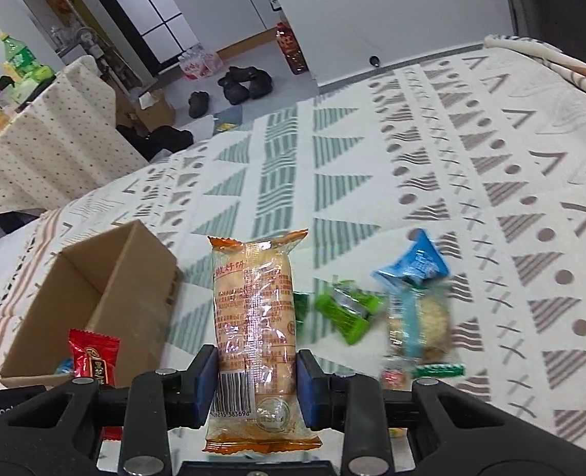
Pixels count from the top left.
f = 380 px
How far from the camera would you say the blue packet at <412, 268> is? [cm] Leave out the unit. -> 29.8
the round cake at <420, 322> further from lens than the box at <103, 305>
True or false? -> false
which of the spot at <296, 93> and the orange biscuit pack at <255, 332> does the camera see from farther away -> spot at <296, 93>
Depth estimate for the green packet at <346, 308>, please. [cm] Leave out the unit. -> 30.3
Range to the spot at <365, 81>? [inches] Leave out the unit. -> 23.2
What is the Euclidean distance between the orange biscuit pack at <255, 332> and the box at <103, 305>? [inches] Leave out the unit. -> 9.2
